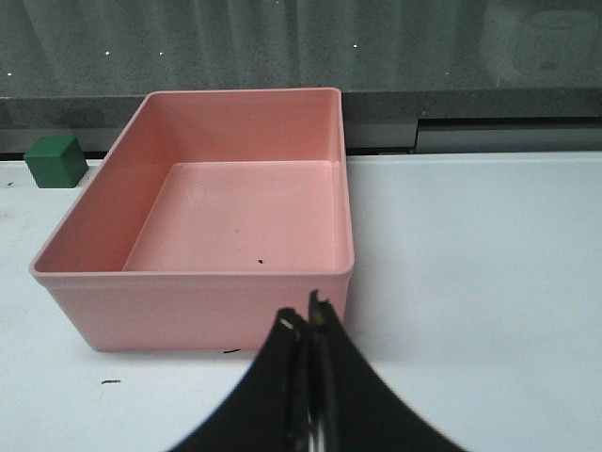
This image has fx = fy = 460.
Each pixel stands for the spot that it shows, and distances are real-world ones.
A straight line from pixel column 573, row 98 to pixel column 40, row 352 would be 64.6 cm long.
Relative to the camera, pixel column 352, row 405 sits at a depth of 7.2 cm.
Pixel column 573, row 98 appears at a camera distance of 57.7 cm.
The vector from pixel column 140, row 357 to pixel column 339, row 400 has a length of 36.9 cm.
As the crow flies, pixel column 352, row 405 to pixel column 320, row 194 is 50.3 cm.
